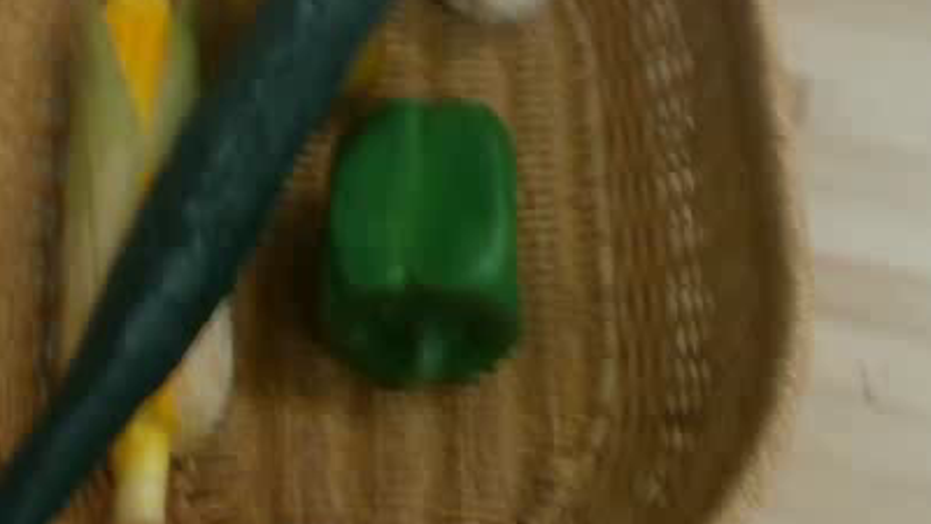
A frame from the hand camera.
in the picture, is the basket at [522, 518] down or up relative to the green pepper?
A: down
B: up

A

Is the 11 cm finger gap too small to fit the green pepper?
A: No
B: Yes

A

